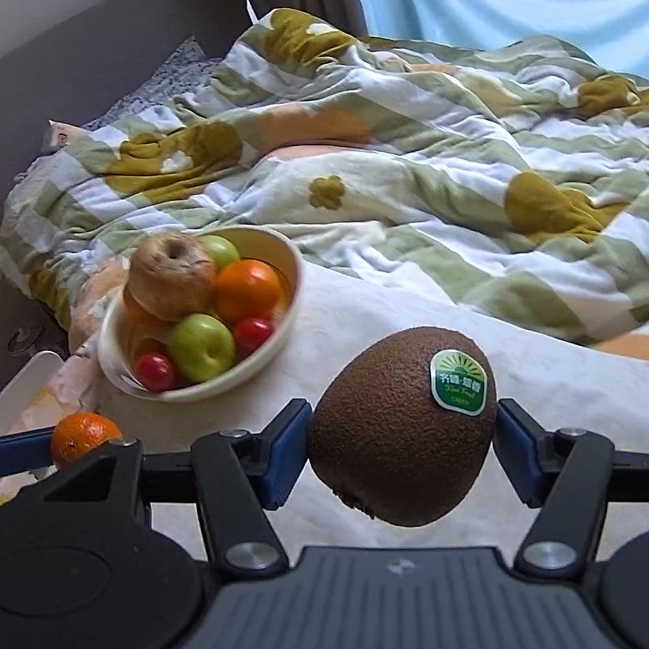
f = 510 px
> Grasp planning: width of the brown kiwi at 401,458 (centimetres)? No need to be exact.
4 centimetres
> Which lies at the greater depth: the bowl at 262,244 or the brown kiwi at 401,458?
the bowl
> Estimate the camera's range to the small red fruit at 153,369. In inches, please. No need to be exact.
13 inches
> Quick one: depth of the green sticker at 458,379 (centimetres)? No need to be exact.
12 centimetres
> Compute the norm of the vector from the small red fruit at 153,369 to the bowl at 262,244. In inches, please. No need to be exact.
6 inches
